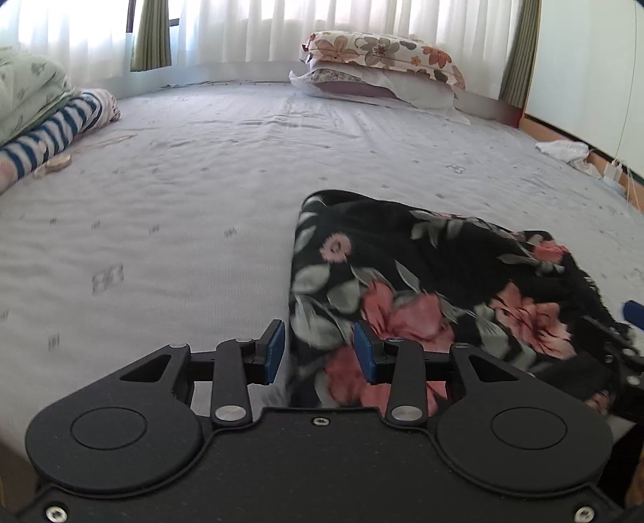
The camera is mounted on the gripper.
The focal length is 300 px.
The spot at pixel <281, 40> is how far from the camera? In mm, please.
1352 mm
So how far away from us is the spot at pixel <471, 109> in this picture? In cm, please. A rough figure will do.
158 cm
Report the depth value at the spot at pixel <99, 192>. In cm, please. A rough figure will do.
33 cm
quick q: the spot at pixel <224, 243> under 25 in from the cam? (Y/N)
Y
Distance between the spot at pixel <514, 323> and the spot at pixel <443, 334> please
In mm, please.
74 mm
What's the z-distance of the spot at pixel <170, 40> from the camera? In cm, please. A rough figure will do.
125 cm
